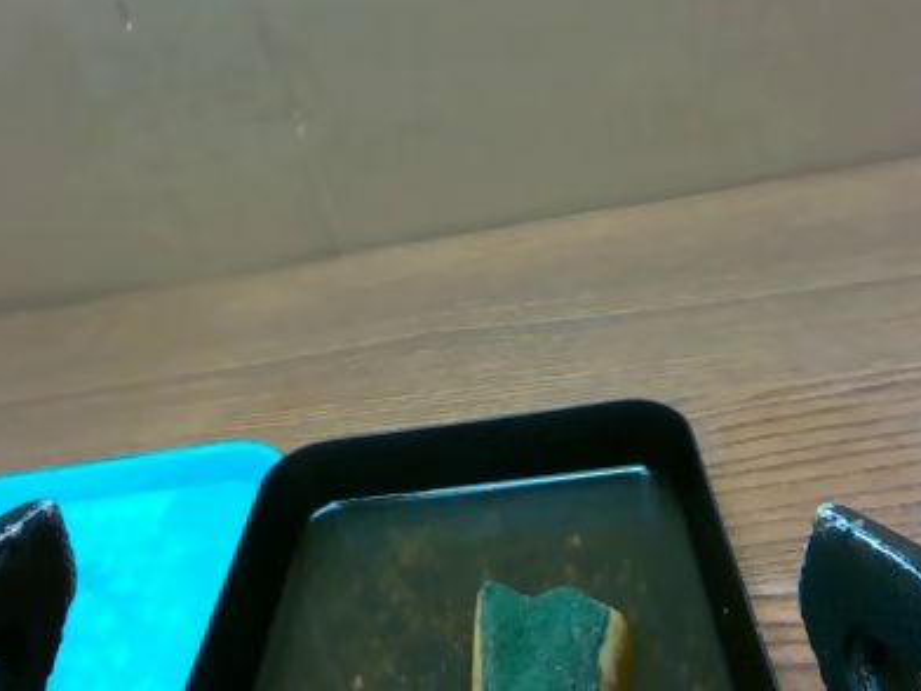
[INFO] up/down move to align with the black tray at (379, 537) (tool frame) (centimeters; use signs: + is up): -18.3
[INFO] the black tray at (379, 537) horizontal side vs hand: left
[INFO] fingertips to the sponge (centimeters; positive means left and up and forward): -3.8, -14.6, 10.3
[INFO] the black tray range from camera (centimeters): 34.4
